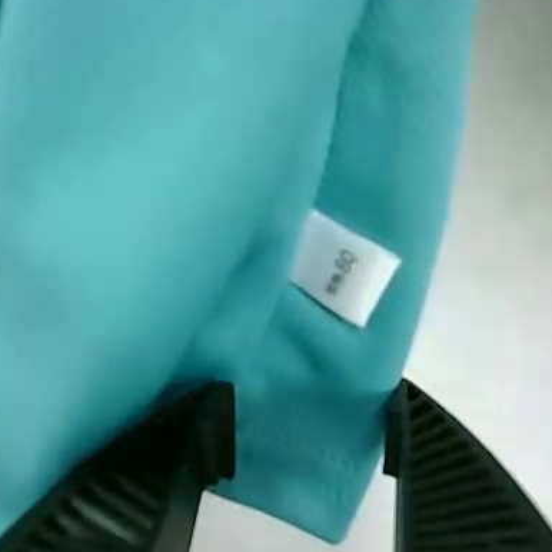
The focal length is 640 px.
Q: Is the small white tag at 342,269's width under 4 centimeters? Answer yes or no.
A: yes
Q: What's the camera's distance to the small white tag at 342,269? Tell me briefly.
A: The small white tag at 342,269 appears at a camera distance of 5.2 inches.
